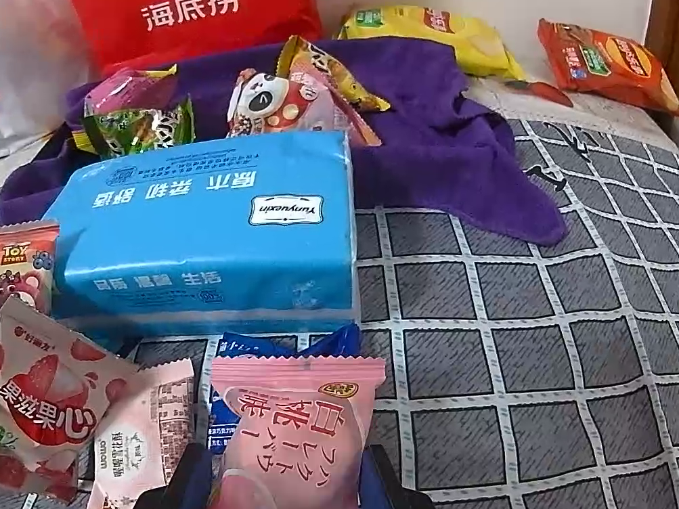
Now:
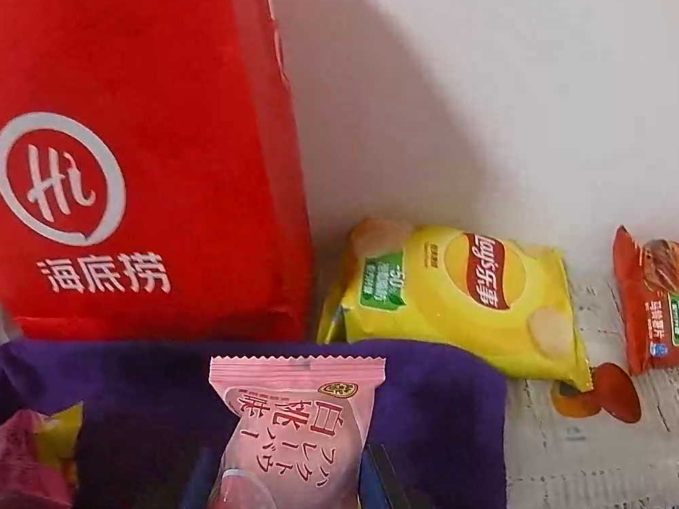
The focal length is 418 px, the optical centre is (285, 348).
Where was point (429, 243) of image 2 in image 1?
[397, 8]
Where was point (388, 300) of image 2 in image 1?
[373, 22]
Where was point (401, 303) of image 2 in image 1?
[381, 24]
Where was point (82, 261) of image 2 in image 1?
[178, 0]
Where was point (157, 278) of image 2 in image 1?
[230, 3]
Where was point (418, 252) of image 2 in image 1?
[390, 10]
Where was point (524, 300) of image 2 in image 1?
[464, 31]
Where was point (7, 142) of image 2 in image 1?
out of view
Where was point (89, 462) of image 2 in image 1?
hidden
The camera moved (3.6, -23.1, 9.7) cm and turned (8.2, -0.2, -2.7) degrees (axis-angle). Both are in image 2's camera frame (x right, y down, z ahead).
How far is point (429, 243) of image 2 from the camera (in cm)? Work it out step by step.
Same point in image 1: (397, 8)
Lens distortion: too large to triangulate
Depth ~ 26.8 cm
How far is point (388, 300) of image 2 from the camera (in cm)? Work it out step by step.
Same point in image 1: (373, 22)
Lens distortion: too large to triangulate
Depth ~ 24.6 cm
